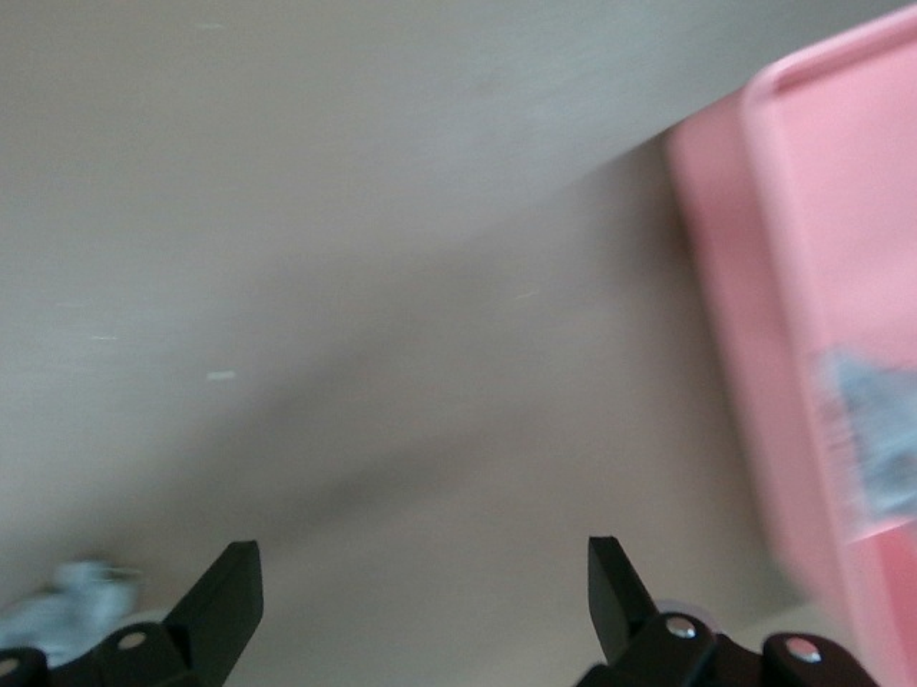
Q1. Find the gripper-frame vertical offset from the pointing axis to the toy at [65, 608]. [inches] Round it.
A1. Shift 5 inches down.

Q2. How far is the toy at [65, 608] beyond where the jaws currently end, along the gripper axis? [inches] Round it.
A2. 7 inches forward.

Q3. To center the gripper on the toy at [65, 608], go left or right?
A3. I'm going with left.

